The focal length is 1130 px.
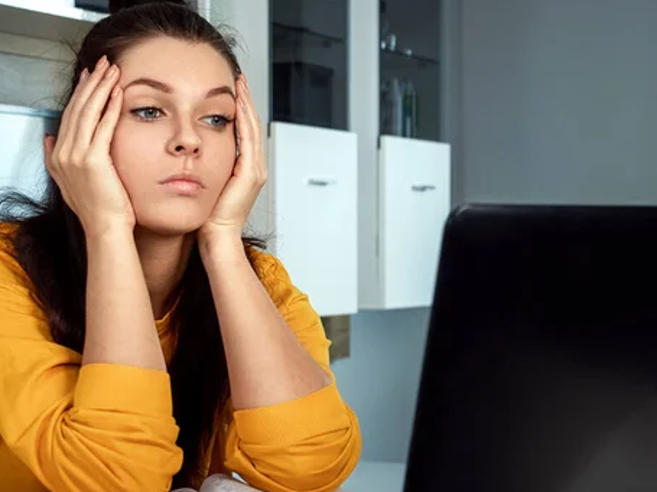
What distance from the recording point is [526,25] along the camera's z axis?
4.17 metres

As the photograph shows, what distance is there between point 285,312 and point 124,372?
0.38m

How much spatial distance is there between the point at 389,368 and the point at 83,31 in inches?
82.2

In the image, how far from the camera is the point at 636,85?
4.02 metres

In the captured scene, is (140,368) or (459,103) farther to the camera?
(459,103)

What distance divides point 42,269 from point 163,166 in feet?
0.62

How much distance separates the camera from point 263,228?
9.14 feet

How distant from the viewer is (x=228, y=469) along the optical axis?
1.25 metres

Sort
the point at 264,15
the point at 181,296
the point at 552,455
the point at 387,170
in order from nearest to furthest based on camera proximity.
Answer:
the point at 552,455 < the point at 181,296 < the point at 264,15 < the point at 387,170

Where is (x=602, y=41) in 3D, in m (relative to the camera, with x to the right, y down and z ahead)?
(0.98, -0.73, 4.06)

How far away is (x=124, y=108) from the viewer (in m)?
1.31

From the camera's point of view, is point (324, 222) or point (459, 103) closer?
point (324, 222)

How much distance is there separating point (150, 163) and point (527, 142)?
3.06 m

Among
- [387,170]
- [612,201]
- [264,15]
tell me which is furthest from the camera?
[612,201]

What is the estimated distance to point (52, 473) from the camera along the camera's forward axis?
1.05m

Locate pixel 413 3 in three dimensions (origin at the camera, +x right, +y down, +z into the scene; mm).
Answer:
(266, -758, 3533)

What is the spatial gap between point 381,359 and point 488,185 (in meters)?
0.78

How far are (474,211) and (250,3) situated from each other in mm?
2364

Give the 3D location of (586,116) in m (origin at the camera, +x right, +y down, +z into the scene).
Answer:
(0.93, -0.47, 4.10)

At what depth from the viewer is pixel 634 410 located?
51cm

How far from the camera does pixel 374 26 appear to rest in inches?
130

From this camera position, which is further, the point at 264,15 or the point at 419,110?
the point at 419,110

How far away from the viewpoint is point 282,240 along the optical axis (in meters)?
2.86
